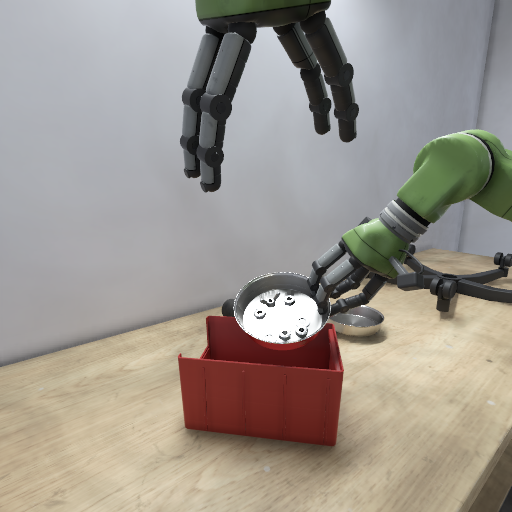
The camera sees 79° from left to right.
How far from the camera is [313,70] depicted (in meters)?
0.281

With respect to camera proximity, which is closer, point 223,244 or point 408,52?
point 223,244

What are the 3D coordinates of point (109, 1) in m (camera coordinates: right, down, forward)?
(-0.306, -0.532, 0.647)

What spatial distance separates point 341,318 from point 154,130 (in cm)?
68.0

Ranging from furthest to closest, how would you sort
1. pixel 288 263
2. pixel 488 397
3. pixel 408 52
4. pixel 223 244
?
1. pixel 408 52
2. pixel 288 263
3. pixel 223 244
4. pixel 488 397

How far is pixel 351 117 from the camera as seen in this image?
0.932 feet

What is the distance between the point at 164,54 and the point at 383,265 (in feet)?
2.299

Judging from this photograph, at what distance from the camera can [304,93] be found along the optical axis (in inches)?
40.15

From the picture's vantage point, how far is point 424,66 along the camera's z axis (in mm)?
1439

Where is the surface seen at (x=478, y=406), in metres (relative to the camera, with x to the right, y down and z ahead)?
(0.378, 0.256, 0.526)

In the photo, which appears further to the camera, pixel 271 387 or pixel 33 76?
pixel 33 76

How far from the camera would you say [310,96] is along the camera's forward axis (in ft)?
0.987

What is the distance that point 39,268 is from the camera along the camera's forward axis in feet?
2.149

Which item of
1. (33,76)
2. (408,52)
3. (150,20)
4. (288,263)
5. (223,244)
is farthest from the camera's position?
(408,52)

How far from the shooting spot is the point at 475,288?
102.6 centimetres

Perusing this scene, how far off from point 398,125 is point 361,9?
0.486 metres

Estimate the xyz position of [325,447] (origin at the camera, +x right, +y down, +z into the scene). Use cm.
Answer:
(10.0, 27.5, 44.4)

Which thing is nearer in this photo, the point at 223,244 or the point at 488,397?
the point at 488,397

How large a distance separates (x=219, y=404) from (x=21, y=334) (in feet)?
1.607

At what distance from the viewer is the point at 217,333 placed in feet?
1.940

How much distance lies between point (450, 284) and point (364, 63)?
34.97 inches

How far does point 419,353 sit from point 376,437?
300mm

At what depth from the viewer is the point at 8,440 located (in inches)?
17.96
